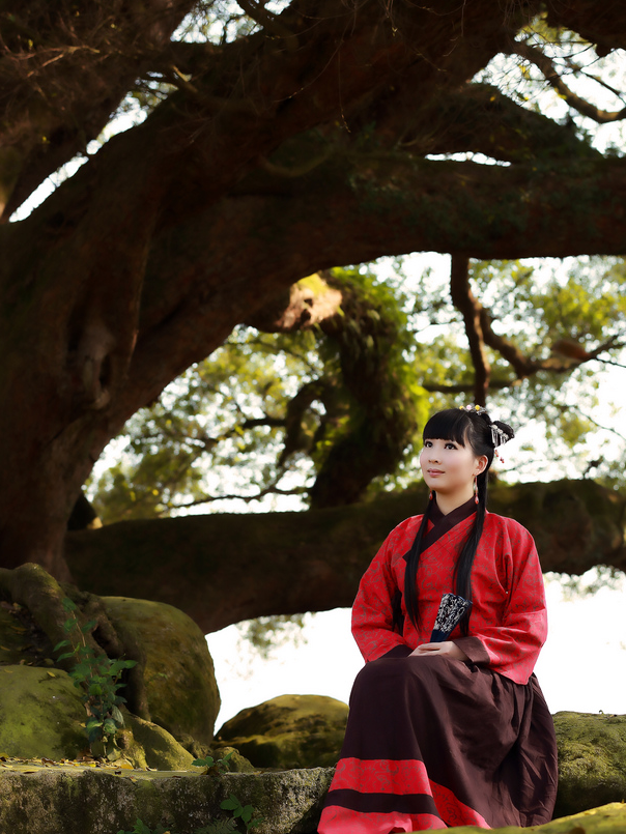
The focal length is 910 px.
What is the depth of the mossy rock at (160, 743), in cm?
449.2
